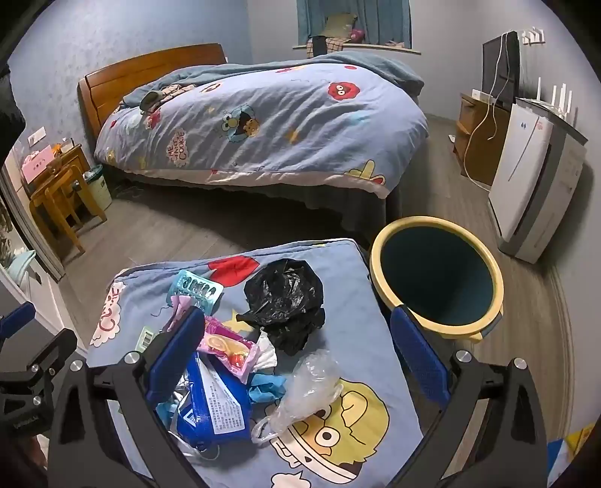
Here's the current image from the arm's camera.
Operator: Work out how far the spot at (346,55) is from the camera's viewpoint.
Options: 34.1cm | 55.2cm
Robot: 55.2cm
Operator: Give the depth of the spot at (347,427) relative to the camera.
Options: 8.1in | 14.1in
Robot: 8.1in
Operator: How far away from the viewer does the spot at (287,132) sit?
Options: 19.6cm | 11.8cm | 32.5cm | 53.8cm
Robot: 53.8cm
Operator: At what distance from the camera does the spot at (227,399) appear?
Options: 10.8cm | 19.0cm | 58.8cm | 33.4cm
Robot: 19.0cm
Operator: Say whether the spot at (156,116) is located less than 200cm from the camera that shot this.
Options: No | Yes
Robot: Yes
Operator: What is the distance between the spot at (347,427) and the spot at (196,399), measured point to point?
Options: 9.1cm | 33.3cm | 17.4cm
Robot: 17.4cm
